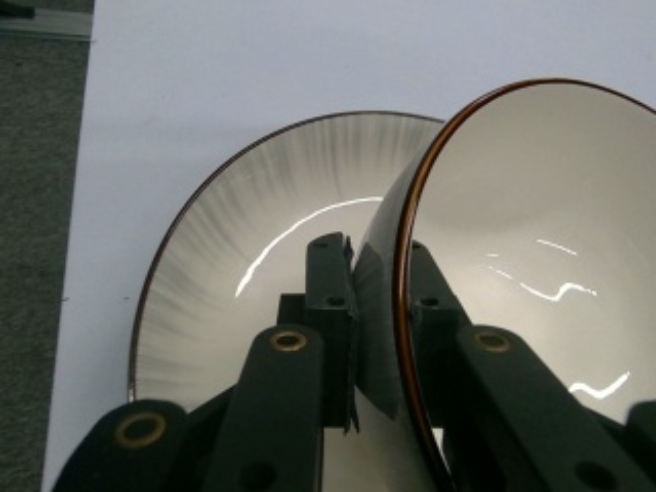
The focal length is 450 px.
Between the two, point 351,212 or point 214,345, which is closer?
point 214,345

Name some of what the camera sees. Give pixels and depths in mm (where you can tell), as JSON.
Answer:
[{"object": "bowl", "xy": [581, 267]}, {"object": "plate", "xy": [232, 277], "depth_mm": 148}]

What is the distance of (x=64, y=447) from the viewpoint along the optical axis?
0.120 meters

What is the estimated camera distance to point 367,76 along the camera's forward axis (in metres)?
0.229

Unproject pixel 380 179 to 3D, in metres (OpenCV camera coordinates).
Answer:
(0.021, -0.027, 0.179)

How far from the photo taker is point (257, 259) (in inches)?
6.11

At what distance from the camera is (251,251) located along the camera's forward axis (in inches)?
6.05

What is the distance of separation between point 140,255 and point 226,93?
8.8cm

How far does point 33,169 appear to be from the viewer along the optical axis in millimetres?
794

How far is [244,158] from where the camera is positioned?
5.67 inches

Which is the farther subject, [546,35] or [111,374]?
[546,35]

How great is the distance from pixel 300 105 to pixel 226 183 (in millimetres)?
83

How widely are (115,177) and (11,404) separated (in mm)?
641

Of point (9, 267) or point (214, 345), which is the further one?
point (9, 267)

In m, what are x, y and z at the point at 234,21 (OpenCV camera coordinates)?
(-0.048, -0.115, 0.226)

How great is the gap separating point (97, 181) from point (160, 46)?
0.268ft

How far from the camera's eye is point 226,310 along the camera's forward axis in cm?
14.4

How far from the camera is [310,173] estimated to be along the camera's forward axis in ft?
0.541
